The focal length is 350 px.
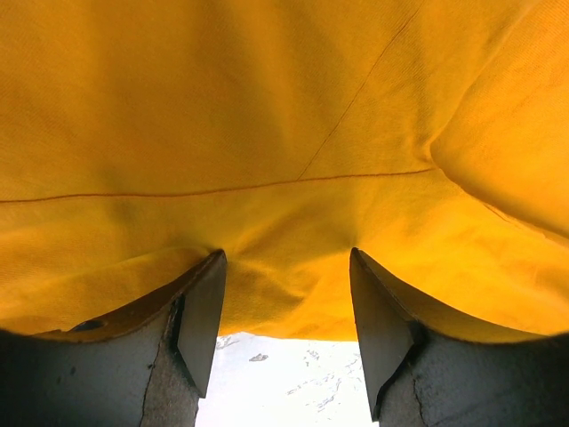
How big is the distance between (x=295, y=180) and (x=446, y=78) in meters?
0.066

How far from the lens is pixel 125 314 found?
81 millimetres

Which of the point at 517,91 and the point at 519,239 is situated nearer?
the point at 517,91

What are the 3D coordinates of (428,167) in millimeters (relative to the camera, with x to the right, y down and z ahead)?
(59, -20, 148)

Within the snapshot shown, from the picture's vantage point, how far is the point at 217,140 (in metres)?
0.121

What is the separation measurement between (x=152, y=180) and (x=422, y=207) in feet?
0.372

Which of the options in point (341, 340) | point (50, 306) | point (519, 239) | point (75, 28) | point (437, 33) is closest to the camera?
point (75, 28)

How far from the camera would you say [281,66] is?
0.112m

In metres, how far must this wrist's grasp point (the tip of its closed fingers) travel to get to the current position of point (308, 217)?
0.020

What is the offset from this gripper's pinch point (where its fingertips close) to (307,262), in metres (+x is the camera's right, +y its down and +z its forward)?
(0.010, 0.003, 0.009)

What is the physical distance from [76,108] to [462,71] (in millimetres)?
131

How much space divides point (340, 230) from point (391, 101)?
0.190 ft

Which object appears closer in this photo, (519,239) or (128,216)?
(128,216)

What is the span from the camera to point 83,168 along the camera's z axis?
115 mm

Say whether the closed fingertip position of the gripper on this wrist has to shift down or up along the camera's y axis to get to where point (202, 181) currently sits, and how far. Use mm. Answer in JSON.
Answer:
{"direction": "up", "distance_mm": 31}

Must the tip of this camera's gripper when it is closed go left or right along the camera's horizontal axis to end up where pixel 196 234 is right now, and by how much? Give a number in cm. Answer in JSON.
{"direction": "left", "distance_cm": 3.6}

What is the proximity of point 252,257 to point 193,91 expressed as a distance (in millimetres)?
73

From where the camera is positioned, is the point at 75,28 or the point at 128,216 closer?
the point at 75,28

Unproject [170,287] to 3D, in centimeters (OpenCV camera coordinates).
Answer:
(-3.4, 2.1, 10.0)

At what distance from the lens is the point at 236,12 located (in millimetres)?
100

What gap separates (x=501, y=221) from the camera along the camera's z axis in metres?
0.170

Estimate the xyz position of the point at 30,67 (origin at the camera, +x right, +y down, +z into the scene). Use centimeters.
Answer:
(-7.2, -4.1, 9.6)

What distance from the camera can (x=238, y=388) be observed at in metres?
0.228

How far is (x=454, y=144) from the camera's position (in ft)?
0.470

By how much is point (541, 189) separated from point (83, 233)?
0.654 ft

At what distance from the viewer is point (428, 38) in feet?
0.383

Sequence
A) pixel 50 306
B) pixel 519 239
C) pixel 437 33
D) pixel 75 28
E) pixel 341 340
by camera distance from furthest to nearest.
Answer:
pixel 341 340, pixel 519 239, pixel 50 306, pixel 437 33, pixel 75 28
